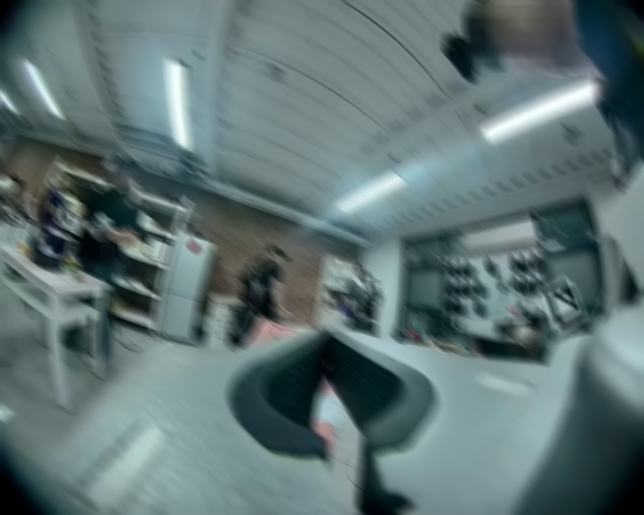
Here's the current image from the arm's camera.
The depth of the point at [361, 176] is 2.19 m.
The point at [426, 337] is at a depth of 2.62 m.
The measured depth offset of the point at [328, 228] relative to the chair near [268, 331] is 2.42 m.
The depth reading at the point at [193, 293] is 1.94 m.
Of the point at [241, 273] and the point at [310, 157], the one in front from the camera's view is the point at [310, 157].
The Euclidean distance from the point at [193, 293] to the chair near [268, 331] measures 1.66 m.
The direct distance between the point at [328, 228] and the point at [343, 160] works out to 1.60 m.
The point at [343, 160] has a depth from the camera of 1.96 m.
